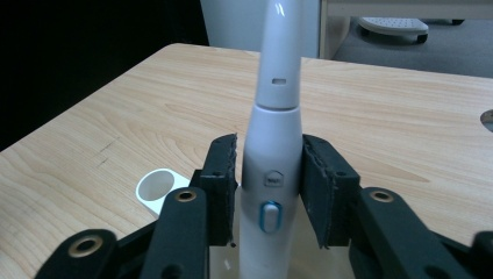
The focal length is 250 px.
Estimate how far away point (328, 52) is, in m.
1.47
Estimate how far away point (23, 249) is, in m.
0.23
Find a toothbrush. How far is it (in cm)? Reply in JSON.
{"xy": [273, 116], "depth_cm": 8.4}
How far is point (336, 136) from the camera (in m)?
0.27
